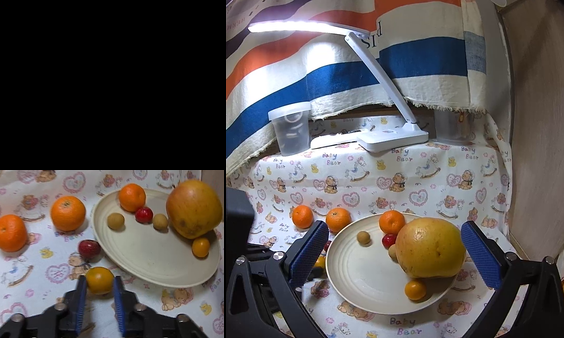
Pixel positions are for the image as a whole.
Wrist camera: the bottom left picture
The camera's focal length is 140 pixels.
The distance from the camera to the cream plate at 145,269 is 158 millimeters.
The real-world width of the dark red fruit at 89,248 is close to 24 millimeters.
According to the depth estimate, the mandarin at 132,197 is 203 millimeters from the camera.
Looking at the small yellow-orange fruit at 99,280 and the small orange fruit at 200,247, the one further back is the small orange fruit.
